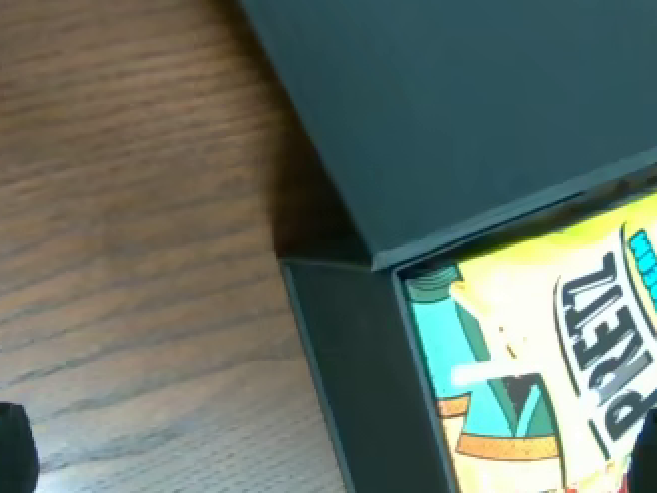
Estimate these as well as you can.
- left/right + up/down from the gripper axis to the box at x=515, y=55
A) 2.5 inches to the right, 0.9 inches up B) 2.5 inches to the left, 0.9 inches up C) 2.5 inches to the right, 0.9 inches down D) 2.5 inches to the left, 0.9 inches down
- A)
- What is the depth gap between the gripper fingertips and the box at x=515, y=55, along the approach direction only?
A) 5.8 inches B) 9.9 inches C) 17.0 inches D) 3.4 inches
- A)
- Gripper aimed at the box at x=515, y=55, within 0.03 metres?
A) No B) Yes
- A)
